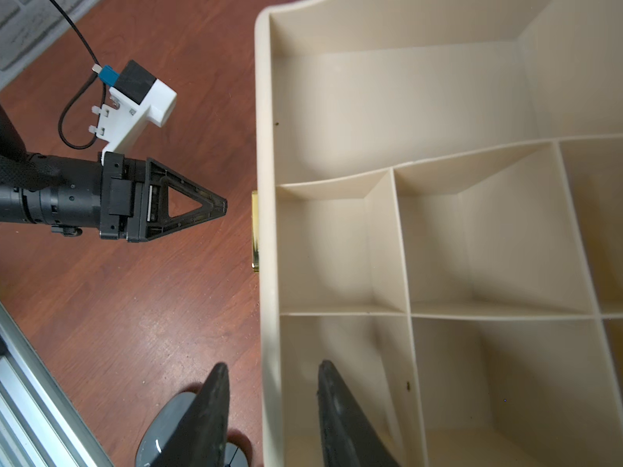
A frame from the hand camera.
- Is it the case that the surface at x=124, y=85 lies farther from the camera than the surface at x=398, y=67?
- yes
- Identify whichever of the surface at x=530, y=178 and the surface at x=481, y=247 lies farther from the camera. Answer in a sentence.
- Out of the surface at x=530, y=178 and the surface at x=481, y=247, the one further from the camera is the surface at x=481, y=247.
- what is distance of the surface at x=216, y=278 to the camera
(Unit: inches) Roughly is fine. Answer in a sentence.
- Relative to the camera, the surface at x=216, y=278 sits at a depth of 14 inches.
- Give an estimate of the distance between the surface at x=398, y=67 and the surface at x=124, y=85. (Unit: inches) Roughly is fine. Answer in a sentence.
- Measured point to point, the surface at x=398, y=67 and the surface at x=124, y=85 are 9 inches apart.
